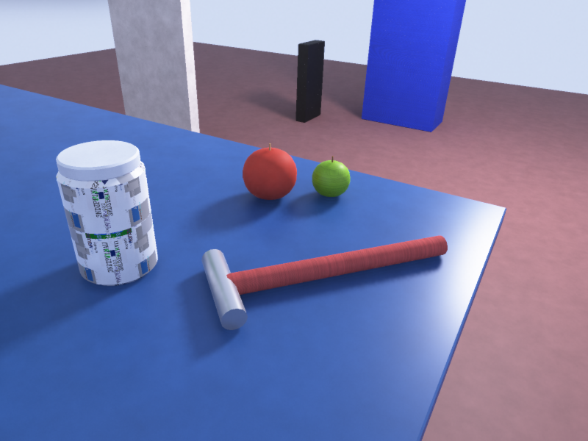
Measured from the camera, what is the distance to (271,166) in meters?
0.650

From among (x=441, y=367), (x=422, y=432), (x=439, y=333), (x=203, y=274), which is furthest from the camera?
(x=203, y=274)

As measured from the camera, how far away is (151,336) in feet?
1.433

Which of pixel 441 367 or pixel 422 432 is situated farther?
pixel 441 367

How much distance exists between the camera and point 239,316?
44.3 cm

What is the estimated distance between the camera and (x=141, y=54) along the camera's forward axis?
242.3 cm

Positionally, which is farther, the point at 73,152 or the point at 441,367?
the point at 73,152

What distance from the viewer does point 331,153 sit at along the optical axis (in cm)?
260.0

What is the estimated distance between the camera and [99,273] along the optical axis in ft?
1.600

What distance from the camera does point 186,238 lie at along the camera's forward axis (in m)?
0.594

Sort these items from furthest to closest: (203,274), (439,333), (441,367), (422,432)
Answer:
(203,274), (439,333), (441,367), (422,432)

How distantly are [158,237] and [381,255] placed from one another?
0.289 metres

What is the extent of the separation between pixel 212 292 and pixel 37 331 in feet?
0.560

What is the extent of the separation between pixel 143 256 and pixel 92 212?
0.259ft

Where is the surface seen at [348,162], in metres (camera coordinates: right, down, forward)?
(0.299, -0.323, 2.490)

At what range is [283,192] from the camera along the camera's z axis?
672mm

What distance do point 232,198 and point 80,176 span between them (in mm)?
287

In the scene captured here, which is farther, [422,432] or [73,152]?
[73,152]

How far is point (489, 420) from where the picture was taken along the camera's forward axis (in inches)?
42.65

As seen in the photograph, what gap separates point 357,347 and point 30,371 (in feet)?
0.969

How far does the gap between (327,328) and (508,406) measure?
2.963 ft

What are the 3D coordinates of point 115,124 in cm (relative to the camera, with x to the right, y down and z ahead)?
(-39.5, -21.2, 99.4)

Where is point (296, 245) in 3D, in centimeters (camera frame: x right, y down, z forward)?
(0.3, 3.3, 58.6)
